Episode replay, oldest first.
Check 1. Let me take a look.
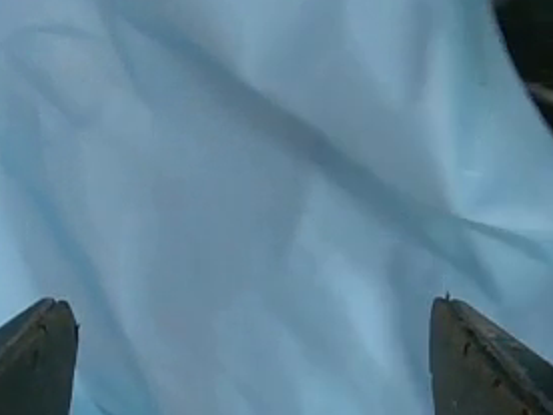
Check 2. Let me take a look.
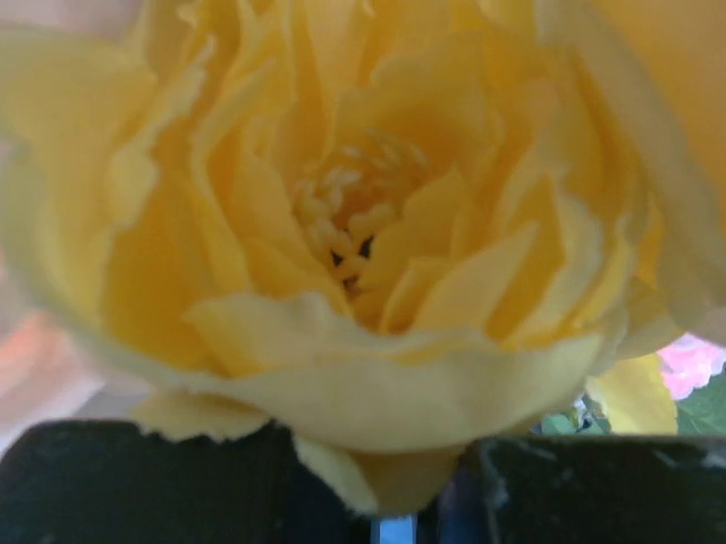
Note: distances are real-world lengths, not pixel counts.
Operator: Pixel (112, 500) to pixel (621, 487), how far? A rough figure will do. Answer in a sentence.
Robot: distance from pixel (112, 500) to pixel (621, 487) is roughly 3 centimeters
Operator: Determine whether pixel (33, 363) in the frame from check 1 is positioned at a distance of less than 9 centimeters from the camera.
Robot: No.
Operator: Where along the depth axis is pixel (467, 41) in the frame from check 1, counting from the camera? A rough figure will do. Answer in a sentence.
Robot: From the look of it, pixel (467, 41) in the frame from check 1 is 19 centimeters from the camera.
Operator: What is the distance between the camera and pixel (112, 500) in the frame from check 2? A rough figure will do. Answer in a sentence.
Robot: In camera coordinates, pixel (112, 500) in the frame from check 2 has a depth of 3 centimeters.
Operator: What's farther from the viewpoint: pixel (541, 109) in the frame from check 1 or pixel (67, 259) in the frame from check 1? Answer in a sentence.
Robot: Of pixel (541, 109) in the frame from check 1 and pixel (67, 259) in the frame from check 1, the more distant from the viewpoint is pixel (67, 259) in the frame from check 1.
